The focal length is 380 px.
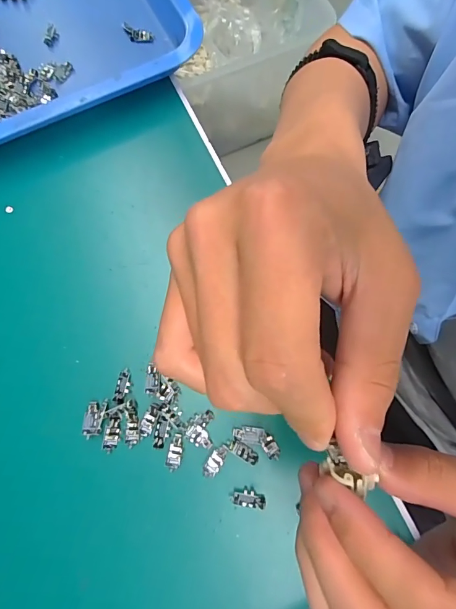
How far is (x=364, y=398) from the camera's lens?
117mm

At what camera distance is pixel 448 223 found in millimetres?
280

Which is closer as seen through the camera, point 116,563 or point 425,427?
point 116,563

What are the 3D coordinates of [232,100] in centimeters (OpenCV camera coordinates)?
(1.4, -53.3, 90.1)

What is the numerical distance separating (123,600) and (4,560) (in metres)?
0.09

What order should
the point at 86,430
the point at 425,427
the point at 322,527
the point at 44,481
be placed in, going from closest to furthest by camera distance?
the point at 322,527
the point at 86,430
the point at 44,481
the point at 425,427

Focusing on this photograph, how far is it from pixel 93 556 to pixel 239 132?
1019 millimetres

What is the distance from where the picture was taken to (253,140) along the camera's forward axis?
113.2 cm

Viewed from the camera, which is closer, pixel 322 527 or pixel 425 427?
pixel 322 527

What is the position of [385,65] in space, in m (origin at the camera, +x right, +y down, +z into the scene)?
(0.123, -0.189, 0.266)

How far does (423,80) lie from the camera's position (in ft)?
0.79

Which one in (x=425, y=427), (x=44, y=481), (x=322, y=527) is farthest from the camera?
(x=425, y=427)

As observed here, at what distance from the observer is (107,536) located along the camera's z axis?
0.34 m

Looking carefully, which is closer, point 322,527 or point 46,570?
point 322,527

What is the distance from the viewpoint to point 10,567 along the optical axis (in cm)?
31.4

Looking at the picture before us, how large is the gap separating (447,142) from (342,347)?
0.21 m

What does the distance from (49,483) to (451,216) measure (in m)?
0.39

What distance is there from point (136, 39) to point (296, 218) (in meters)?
0.41

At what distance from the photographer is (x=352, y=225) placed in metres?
0.12

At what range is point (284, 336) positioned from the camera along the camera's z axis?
9.6 centimetres

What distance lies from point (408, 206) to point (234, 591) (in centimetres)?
32.8

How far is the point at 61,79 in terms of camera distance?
0.37 m

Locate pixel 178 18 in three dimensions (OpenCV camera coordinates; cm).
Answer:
(-5.0, -29.6, 35.2)
